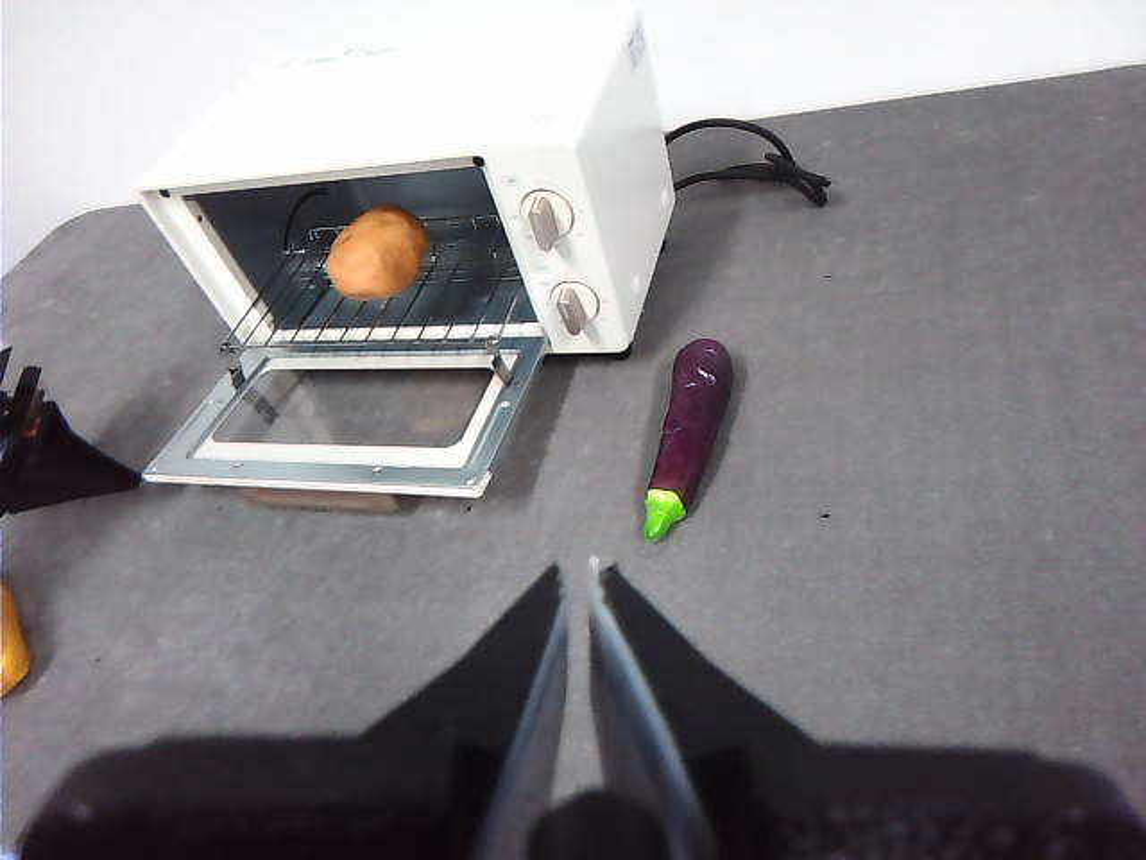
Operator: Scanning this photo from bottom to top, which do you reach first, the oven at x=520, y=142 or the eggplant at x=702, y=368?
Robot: the eggplant
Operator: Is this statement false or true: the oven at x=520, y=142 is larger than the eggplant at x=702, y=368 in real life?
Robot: true
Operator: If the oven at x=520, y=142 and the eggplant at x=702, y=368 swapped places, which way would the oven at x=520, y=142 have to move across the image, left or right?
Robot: right
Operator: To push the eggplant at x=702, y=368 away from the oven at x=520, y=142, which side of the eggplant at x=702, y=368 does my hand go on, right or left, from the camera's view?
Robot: left
